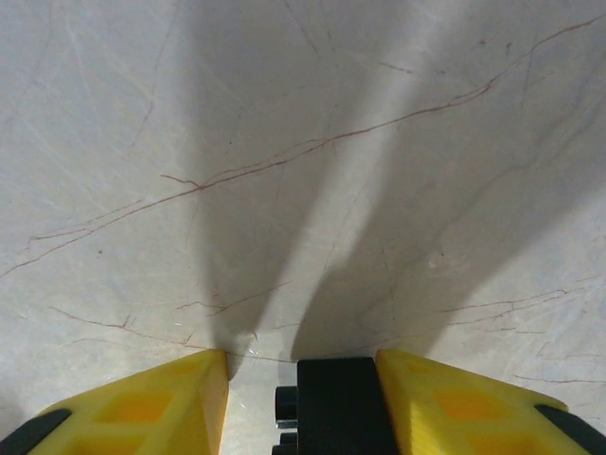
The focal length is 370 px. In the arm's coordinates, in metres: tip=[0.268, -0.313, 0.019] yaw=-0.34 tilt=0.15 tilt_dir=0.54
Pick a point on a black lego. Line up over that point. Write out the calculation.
Black lego: at (337, 407)
Where the gripper would land: (300, 369)
Gap right in the image: about 0.006 m
Gap up in the image: about 0.001 m
Image right, in the arm's axes = (cos(yaw), sin(yaw)) = (cos(-0.34), sin(-0.34)) = (0.943, -0.333)
Image up, in the arm's axes = (-sin(yaw), cos(yaw)) = (0.333, 0.943)
Move = gap right * image right + gap up * image up = 0.006 * (0.943, -0.333) + 0.001 * (0.333, 0.943) = (0.006, -0.001) m
New position = tip + move = (0.268, -0.313) + (0.006, -0.001) = (0.274, -0.314) m
Length of the move = sqrt(0.006^2 + (-0.001)^2) = 0.006 m
Lined up already (within 0.02 m)? 0.006 < 0.02, so yes
